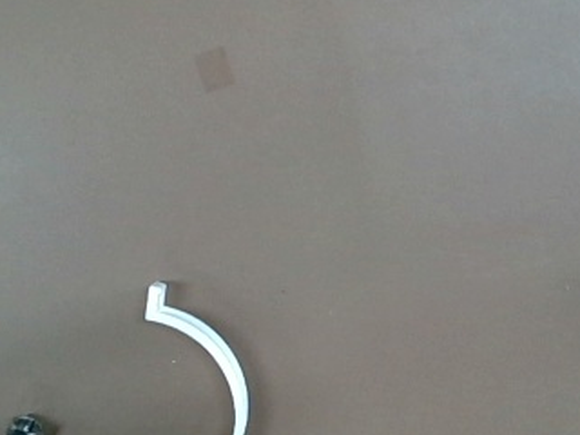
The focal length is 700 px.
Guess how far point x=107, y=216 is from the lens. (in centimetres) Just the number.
54.1
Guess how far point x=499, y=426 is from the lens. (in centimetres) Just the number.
53.6
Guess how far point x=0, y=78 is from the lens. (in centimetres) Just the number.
53.7
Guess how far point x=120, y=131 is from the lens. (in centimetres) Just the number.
53.5
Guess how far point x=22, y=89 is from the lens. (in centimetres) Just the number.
53.7
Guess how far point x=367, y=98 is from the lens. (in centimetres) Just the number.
52.4
